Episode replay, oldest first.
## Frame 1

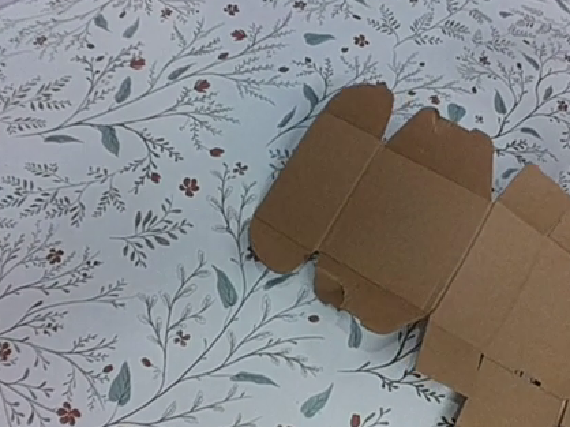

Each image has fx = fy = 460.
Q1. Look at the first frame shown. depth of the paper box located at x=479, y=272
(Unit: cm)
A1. 32.6 cm

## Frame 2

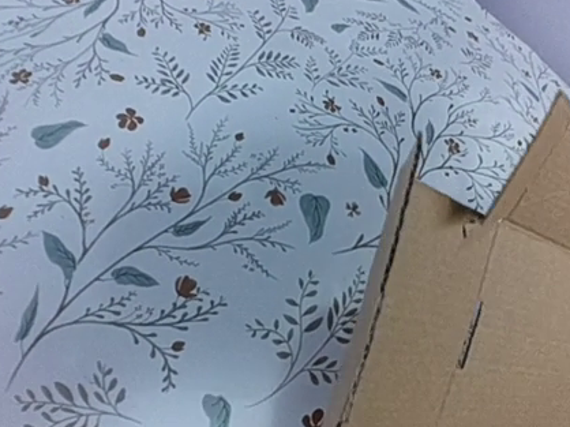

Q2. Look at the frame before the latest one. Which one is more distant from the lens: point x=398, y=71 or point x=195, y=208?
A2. Point x=398, y=71

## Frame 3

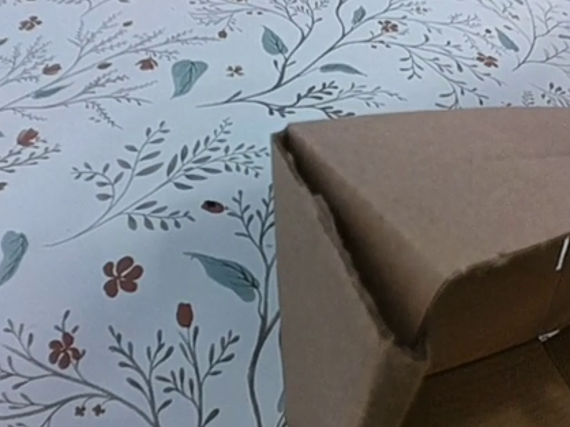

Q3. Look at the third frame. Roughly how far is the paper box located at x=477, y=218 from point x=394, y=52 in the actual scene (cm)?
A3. 25.4 cm

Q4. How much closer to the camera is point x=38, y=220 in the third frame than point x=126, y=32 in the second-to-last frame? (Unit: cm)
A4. 12.5 cm

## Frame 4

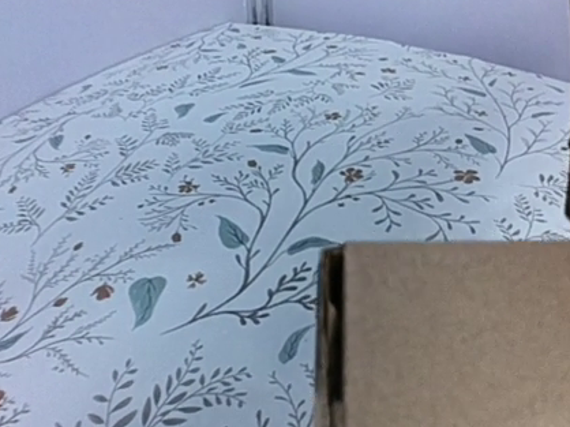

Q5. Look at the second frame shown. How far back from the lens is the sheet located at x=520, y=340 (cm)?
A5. 18.4 cm

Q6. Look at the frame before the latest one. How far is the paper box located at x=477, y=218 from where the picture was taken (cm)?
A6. 5.7 cm

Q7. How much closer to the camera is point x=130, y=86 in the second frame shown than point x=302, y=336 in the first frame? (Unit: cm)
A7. 6.4 cm

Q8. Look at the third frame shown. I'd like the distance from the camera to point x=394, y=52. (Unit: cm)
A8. 28.4 cm

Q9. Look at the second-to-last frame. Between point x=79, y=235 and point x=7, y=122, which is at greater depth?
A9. Point x=7, y=122

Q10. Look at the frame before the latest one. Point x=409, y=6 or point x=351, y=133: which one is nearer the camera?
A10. Point x=351, y=133

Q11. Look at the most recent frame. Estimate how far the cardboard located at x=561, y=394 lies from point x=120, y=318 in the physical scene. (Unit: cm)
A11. 20.3 cm

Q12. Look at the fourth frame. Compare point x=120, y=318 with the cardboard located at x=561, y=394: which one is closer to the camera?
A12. The cardboard located at x=561, y=394

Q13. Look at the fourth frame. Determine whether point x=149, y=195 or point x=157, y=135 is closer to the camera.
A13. Point x=149, y=195

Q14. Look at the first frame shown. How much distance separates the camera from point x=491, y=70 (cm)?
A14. 46.3 cm

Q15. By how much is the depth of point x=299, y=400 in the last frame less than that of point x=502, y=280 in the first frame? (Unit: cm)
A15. 15.6 cm

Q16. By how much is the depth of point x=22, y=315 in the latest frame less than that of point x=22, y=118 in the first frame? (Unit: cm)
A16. 18.7 cm

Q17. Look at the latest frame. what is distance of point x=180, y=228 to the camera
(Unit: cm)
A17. 26.3 cm

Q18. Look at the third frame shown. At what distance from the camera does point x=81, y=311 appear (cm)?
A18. 15.8 cm

